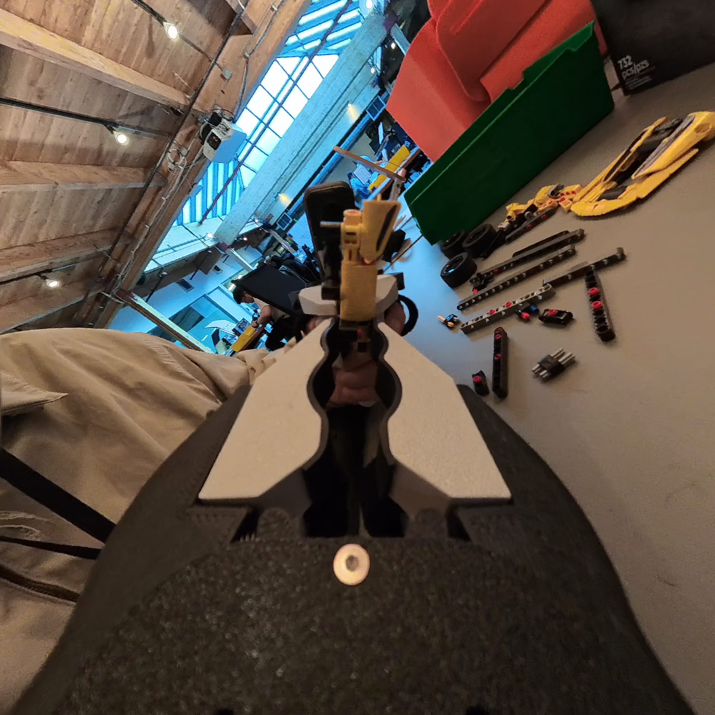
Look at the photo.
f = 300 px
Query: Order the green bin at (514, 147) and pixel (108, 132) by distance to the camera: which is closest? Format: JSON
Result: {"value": "green bin at (514, 147)"}
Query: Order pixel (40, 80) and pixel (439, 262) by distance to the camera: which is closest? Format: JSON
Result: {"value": "pixel (439, 262)"}
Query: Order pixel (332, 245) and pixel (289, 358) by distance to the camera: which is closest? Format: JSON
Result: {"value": "pixel (289, 358)"}
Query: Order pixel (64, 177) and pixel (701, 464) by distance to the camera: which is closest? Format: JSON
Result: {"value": "pixel (701, 464)"}
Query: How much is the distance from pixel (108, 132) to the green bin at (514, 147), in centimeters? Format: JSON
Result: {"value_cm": 494.6}
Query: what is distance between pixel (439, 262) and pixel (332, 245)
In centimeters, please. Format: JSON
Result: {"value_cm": 42.5}
